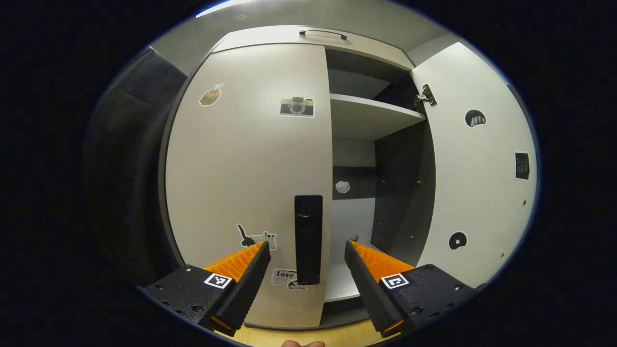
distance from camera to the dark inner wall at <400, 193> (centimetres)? 35.0 cm
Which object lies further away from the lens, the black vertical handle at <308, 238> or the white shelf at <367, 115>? The white shelf
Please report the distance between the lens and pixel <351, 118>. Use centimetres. 30.7 cm
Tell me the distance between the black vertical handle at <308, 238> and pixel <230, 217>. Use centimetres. 10.1 cm
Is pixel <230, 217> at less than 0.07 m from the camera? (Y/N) N
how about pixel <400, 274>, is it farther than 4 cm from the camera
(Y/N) Y
